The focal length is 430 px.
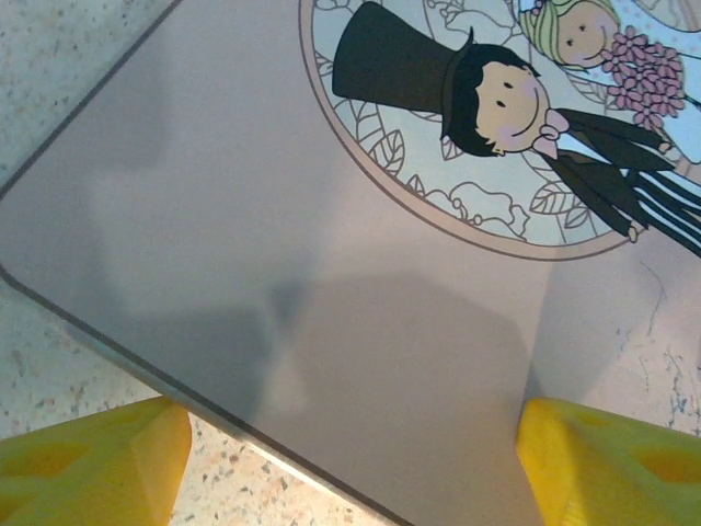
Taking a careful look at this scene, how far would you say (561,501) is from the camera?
0.08 m

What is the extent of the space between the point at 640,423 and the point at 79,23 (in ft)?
0.78

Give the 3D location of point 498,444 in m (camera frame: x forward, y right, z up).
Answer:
(0.097, 0.034, -0.042)

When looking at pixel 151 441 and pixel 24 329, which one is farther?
pixel 24 329

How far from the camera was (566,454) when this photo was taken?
7.6cm

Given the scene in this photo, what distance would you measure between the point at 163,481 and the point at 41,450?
0.073 feet

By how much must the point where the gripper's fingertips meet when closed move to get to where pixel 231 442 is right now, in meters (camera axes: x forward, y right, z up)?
(0.067, -0.046, -0.034)

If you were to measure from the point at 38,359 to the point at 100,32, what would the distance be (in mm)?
138

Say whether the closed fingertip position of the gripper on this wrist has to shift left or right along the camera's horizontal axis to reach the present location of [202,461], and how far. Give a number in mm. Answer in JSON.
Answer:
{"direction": "left", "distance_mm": 56}

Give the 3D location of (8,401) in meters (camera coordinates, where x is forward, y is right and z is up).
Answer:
(0.150, -0.122, -0.050)

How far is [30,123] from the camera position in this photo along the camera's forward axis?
0.557ft

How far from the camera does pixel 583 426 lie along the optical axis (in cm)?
7.4

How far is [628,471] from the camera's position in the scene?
0.06 meters

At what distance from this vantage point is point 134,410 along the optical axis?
0.265 ft

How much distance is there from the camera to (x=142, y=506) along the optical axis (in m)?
0.07

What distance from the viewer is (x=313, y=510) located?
16.0cm

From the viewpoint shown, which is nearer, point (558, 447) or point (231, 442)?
point (558, 447)

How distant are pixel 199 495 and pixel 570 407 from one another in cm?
13.4

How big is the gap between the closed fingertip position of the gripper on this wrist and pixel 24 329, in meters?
0.14

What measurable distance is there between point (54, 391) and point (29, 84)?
0.12 metres

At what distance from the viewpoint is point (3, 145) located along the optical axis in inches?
6.55

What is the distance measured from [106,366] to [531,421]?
5.75 inches

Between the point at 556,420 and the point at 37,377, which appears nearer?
the point at 556,420

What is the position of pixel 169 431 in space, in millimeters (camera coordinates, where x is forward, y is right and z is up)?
(83, -36, -33)
